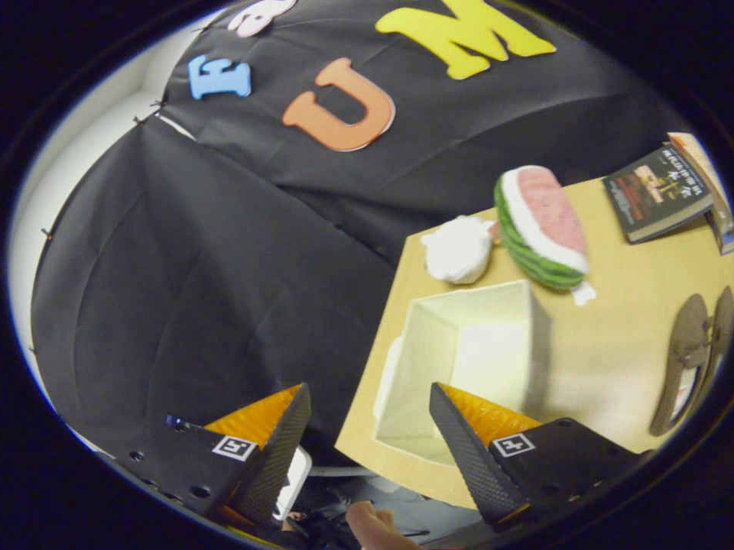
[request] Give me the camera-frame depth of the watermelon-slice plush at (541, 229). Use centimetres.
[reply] 30.2 cm
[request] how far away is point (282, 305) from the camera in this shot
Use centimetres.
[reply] 90.6 cm
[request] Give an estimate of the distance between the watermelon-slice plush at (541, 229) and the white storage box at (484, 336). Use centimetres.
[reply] 24.1 cm
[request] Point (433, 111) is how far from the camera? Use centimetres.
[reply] 48.0 cm
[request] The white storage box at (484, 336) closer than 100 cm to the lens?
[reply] yes
